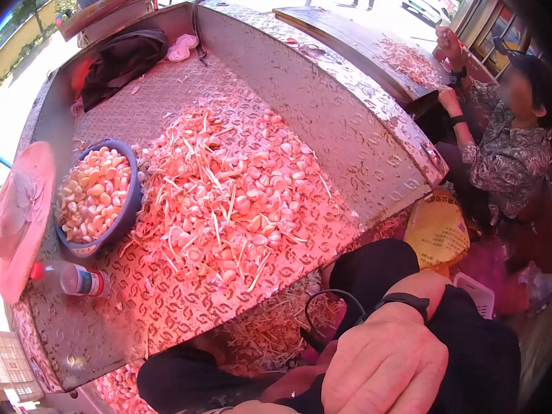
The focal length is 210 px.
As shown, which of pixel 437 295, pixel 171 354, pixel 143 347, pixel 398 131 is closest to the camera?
pixel 437 295

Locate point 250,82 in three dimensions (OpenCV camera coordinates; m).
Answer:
(-0.076, -0.394, 0.587)

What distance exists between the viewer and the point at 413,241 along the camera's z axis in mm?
640

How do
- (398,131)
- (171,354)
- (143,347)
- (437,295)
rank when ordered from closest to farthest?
(437,295), (398,131), (143,347), (171,354)

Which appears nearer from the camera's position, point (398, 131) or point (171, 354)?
point (398, 131)

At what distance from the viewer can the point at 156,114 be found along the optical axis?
0.552 meters

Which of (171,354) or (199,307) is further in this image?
(171,354)

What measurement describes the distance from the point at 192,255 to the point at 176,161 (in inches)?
8.10

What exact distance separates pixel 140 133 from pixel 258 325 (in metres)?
0.720

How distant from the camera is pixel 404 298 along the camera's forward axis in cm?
17.4

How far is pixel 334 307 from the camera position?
0.692m

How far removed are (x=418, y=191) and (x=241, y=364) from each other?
2.527 feet

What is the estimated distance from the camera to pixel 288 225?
430 mm

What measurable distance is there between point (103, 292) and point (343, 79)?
2.200 ft

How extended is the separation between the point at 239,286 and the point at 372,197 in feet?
1.049

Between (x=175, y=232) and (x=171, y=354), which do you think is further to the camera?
(x=171, y=354)

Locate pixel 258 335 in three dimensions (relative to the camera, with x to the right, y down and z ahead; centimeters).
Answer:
(-5.2, 43.4, 62.3)

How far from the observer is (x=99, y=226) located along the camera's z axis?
0.324 metres

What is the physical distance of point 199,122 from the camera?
20.31 inches

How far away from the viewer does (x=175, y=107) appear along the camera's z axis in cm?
56.3

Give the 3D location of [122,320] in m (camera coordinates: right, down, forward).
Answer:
(-0.348, 0.258, 0.341)

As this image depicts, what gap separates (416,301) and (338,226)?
0.977ft

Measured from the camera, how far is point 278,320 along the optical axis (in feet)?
2.029
